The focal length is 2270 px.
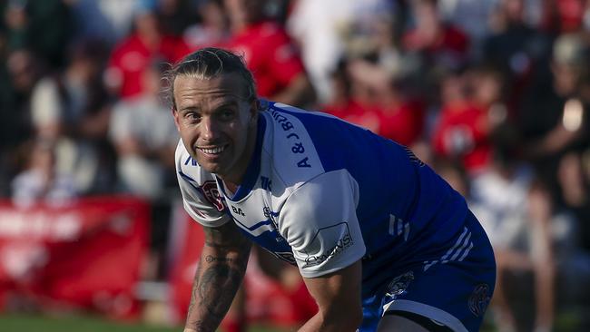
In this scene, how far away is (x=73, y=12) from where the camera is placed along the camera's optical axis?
23781 mm

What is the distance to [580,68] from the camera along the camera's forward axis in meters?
19.6

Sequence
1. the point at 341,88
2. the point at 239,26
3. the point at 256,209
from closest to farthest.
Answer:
the point at 256,209
the point at 239,26
the point at 341,88

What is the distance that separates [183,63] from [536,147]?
36.8 ft

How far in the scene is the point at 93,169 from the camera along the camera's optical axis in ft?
70.9

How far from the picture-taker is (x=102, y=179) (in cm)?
2177

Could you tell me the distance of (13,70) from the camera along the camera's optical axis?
22.8 m

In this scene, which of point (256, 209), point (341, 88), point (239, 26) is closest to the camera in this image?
point (256, 209)

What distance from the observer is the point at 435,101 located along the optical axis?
20.4 metres

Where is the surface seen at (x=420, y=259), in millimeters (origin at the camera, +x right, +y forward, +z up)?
(511, 9219, -382)

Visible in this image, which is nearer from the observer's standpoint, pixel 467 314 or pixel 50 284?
pixel 467 314

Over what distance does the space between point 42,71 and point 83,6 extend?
1.15 metres

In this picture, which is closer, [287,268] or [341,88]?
[287,268]

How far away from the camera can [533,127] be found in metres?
19.6

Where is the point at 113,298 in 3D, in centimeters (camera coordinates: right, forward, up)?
(-159, 1991, -117)

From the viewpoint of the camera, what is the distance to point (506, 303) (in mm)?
16734

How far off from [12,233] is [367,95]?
356cm

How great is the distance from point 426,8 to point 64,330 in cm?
517

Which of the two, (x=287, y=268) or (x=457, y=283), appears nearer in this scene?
(x=457, y=283)

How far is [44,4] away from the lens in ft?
76.5

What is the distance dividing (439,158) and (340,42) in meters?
3.33

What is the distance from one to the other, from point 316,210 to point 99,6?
15968 mm

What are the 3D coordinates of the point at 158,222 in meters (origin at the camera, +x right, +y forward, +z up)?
(-1.21, 20.05, -0.50)
